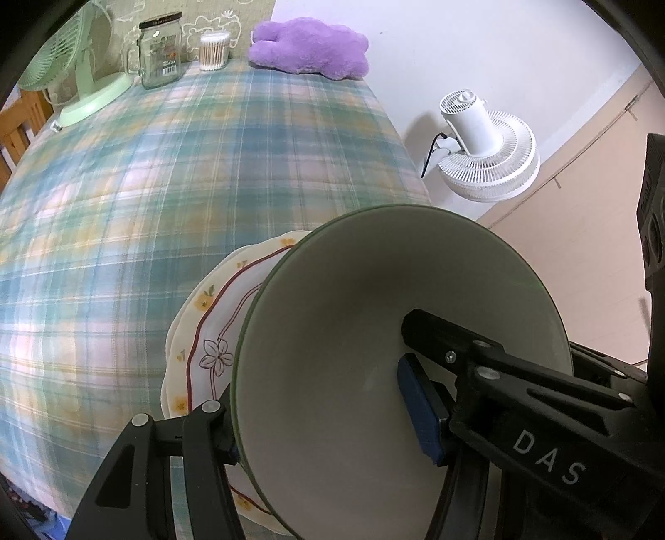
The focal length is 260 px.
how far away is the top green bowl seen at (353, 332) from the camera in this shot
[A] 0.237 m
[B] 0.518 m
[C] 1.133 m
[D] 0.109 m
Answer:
[D] 0.109 m
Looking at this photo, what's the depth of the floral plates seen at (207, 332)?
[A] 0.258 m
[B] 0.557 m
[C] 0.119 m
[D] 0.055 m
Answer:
[C] 0.119 m
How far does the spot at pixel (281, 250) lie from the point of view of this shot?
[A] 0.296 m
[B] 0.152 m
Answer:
[B] 0.152 m
